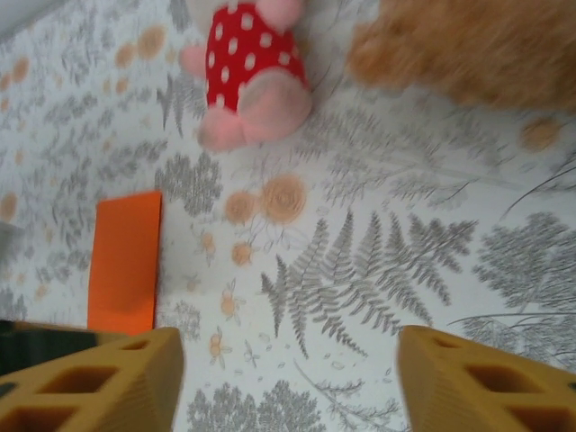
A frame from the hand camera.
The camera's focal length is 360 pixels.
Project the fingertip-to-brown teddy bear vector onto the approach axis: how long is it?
about 11.0 cm
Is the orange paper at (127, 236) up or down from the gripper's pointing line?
down
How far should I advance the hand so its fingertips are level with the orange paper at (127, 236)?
about 24.0 cm
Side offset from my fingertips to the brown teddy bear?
right 9.8 cm
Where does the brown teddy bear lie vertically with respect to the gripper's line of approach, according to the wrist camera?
up 6.7 cm
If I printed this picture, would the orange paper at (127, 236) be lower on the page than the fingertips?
no
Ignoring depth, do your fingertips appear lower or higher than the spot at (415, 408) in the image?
higher
